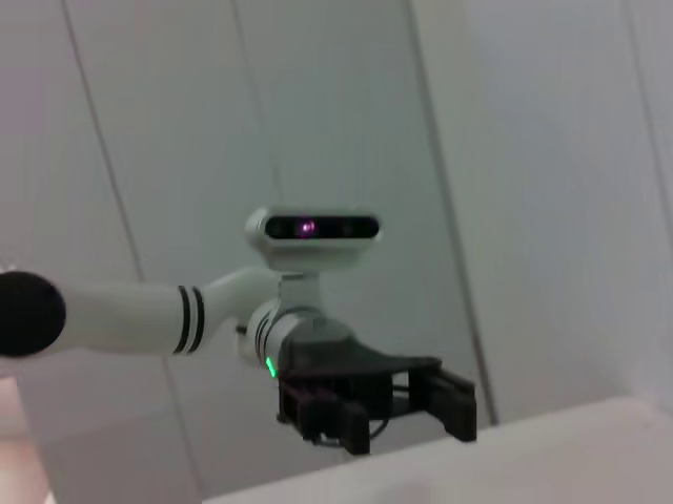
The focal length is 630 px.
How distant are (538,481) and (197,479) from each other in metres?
1.027

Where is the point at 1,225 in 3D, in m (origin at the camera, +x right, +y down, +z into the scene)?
(-0.706, -0.059, 1.328)

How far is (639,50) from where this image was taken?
24.77 inches

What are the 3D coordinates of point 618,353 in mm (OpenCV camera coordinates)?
(349, 126, 816)

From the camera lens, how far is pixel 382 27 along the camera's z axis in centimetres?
126.7

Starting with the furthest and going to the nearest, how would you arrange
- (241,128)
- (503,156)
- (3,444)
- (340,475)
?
(3,444)
(241,128)
(503,156)
(340,475)

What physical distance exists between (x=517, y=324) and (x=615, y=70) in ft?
1.752

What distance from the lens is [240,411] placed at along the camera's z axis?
1.456 metres

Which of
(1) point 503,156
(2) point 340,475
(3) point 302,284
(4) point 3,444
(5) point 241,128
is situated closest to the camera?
(3) point 302,284

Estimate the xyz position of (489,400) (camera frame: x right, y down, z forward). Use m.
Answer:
(0.320, 0.323, 1.405)

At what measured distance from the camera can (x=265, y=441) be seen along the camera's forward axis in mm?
1474

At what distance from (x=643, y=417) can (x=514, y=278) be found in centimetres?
34.9

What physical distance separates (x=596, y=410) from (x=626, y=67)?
41.4cm

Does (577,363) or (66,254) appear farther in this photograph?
(66,254)

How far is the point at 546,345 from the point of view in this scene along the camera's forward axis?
1.014 metres

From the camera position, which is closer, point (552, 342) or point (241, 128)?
point (552, 342)

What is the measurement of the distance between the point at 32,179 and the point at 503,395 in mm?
1056

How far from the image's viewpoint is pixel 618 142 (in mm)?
699

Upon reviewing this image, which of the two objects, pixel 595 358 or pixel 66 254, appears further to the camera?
pixel 66 254

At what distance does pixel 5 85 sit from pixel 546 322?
111.7cm

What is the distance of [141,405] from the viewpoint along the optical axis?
145.0 centimetres

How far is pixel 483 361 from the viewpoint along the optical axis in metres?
1.368

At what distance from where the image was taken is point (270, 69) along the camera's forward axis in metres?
1.280
